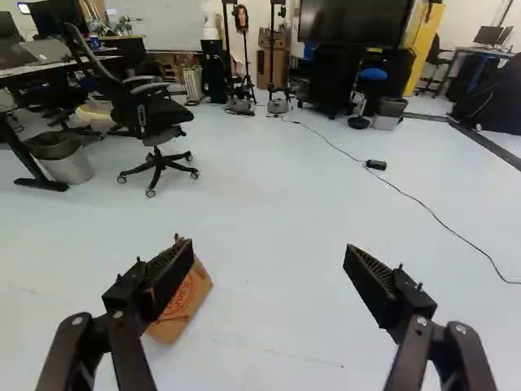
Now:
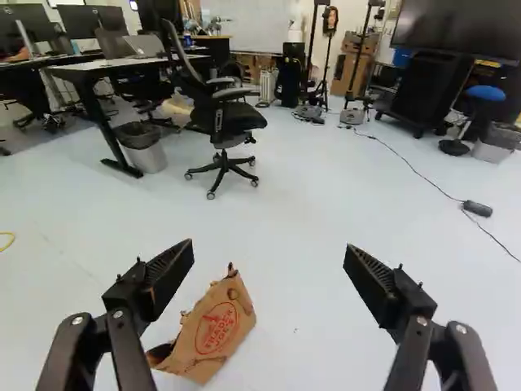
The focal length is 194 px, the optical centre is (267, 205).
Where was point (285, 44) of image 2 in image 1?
[202, 42]
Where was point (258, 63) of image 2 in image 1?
[180, 61]
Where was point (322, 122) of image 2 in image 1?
[252, 114]
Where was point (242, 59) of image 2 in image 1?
[161, 58]
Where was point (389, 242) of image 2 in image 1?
[315, 201]
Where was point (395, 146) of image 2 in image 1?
[315, 127]
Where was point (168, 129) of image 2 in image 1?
[89, 137]
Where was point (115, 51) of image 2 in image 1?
[12, 60]
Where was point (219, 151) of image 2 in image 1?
[151, 150]
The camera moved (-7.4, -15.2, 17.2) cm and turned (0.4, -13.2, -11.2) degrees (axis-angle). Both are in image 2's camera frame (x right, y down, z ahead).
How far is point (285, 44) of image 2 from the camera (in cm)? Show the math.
Same point in image 1: (202, 42)
Lens distortion: small
Corrected for the turn = (202, 42) rotated by (-0.4, 13.2, 11.2) degrees = (280, 44)
Shift in x = 280 - 285 = -5 px, too small to triangulate
Depth: about 303.0 cm
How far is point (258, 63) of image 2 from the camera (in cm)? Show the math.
Same point in image 1: (180, 61)
Lens distortion: small
Corrected for the turn = (180, 61) rotated by (-0.4, 13.2, 11.2) degrees = (256, 62)
Shift in x = 256 - 258 = -2 px, too small to triangulate
Depth: about 486.2 cm
